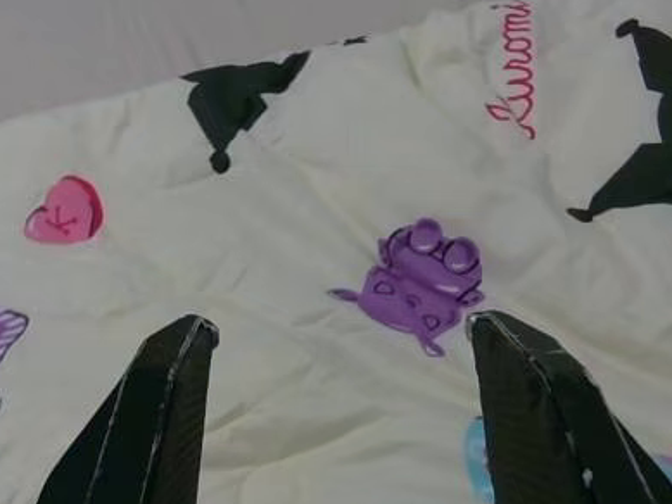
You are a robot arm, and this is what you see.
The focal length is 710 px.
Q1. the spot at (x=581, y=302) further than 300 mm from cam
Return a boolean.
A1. true

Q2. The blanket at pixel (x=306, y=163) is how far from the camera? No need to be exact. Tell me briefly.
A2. Roughly 580 mm.

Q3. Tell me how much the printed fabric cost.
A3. The photo doesn't show what the fabric cost, so I can't tell.

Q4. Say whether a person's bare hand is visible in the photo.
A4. No, there isn't one in view.

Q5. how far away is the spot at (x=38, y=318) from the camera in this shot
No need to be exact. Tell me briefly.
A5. Roughly 515 mm from the viewpoint.

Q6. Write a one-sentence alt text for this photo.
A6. Two dark gripper fingers reach over a pale, wrinkled fabric printed with cartoon designs, with a purple item between them.

